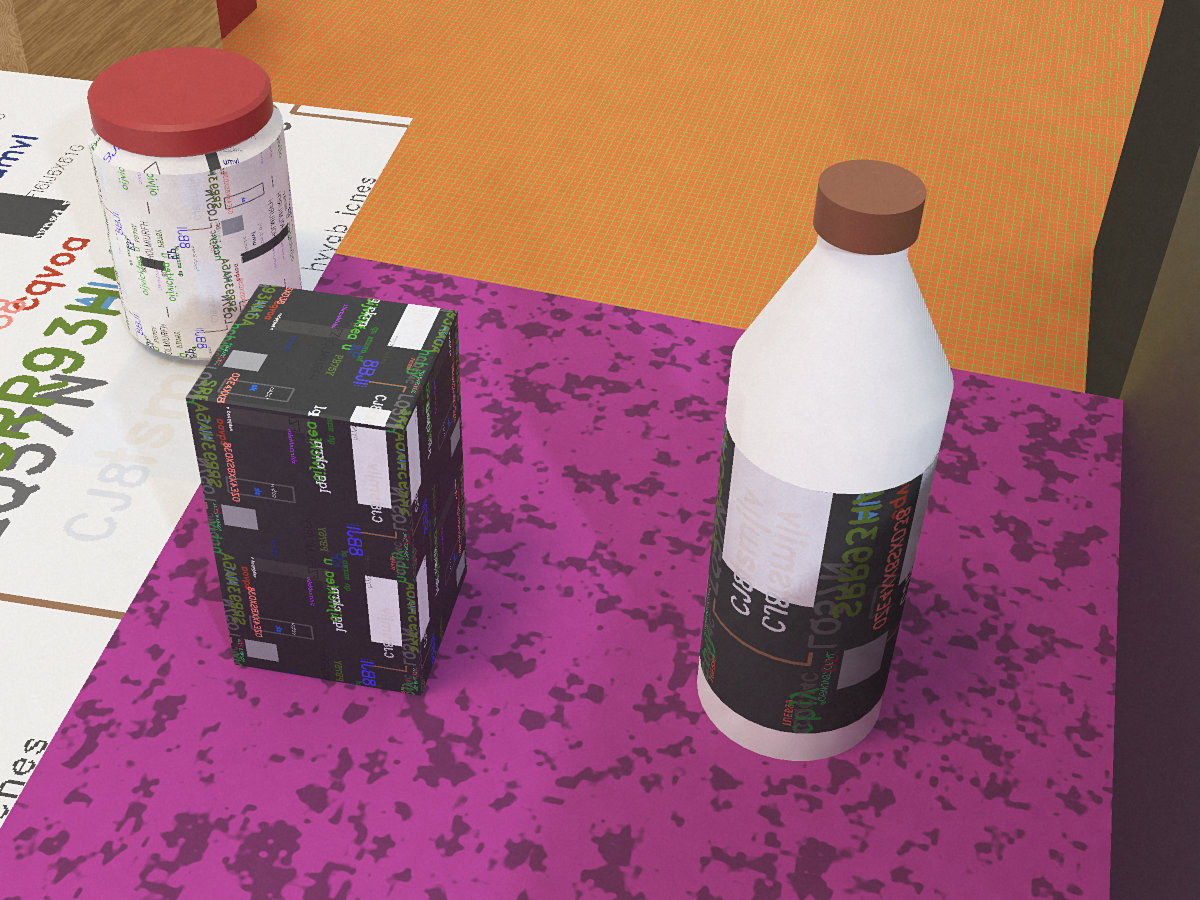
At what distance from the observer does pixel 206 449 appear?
1.612 feet

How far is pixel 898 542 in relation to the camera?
0.475 m

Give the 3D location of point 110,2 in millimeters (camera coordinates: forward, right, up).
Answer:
(1871, -602, 550)

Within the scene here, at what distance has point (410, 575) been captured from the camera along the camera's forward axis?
0.511 metres

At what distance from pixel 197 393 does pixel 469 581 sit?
15.6 cm

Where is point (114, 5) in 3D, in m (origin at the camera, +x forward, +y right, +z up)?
(1.881, -0.600, 0.550)

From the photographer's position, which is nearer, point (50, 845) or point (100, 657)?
point (50, 845)

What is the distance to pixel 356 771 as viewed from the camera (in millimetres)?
524

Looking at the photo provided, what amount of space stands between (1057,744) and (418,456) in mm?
250

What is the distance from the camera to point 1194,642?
0.447 m

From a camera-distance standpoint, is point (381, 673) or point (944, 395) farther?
point (381, 673)

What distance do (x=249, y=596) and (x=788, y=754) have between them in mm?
197

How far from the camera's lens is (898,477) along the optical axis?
1.488ft

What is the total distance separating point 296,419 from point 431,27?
88.38 inches

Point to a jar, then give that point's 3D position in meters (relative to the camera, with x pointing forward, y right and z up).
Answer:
(191, 192), at (0.637, -0.171, 0.108)

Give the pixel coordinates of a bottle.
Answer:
(824, 478)

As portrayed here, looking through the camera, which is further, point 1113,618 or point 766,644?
point 1113,618

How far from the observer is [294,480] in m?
0.493

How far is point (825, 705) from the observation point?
515 mm
